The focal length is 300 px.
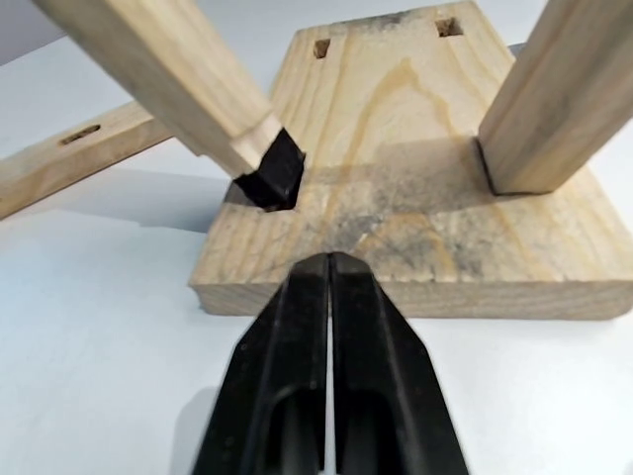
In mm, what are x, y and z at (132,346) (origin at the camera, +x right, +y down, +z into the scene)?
(-75, 37, 120)

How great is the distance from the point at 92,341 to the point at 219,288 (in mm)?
65

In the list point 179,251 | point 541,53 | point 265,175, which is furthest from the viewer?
point 179,251

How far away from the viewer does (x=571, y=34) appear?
0.069 meters

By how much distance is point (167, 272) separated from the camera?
140 mm

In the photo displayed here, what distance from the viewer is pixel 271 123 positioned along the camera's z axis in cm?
11.2

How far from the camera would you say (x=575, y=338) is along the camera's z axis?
0.095 metres

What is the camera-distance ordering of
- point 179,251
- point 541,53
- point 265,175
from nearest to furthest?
point 541,53 < point 265,175 < point 179,251

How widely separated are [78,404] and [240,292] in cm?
7.3

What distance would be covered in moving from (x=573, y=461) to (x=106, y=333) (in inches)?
6.52

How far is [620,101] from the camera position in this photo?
0.230 feet

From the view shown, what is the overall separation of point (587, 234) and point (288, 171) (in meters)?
0.104

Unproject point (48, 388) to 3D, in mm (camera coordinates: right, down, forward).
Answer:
(-106, 52, 116)

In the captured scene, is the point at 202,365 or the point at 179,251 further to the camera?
the point at 179,251

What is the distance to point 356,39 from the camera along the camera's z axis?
7.85 inches

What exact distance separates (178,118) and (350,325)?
0.082 meters

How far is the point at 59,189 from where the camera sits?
0.196 meters

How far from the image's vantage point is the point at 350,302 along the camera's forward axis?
0.230ft

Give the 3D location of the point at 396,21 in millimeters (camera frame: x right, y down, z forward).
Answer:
(52, -159, 205)

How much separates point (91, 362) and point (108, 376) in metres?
0.012

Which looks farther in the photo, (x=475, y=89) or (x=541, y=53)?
(x=475, y=89)

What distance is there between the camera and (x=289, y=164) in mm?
122

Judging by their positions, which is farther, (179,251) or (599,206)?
(179,251)
